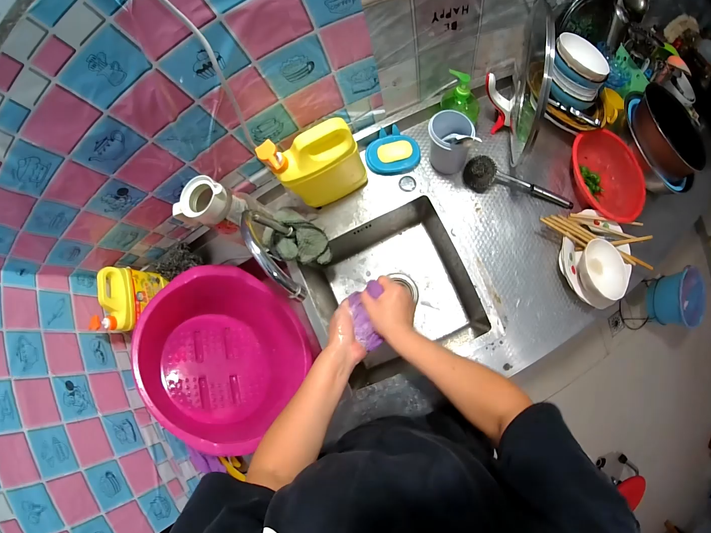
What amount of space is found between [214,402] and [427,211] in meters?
0.699

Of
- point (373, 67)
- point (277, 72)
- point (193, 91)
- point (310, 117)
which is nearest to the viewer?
point (193, 91)

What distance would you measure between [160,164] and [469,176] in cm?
59.6

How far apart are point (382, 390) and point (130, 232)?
64.4 centimetres

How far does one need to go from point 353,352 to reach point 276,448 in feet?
0.631

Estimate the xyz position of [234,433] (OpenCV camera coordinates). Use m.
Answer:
(-0.302, 0.428, 0.662)

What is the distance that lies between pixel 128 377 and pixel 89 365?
117 mm

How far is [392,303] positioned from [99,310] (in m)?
0.710

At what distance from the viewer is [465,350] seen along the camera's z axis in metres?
0.586

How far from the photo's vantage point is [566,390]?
1393mm

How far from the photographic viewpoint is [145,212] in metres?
0.512

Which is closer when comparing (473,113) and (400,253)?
(473,113)

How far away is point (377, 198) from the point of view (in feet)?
2.136

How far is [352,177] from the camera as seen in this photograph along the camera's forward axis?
2.035ft

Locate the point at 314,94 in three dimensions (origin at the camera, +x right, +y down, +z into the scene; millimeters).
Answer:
(-64, -294, 467)

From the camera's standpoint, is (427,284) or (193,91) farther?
(427,284)

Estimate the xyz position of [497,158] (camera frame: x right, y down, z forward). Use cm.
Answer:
(32.8, -24.6, 62.1)

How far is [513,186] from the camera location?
604 mm

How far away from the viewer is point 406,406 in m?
0.586

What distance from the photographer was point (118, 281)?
0.547 meters

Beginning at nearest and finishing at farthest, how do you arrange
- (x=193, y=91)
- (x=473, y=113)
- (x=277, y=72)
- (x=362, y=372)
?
(x=193, y=91) → (x=277, y=72) → (x=473, y=113) → (x=362, y=372)

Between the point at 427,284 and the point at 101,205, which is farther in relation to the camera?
the point at 427,284

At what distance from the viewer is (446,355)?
429 mm
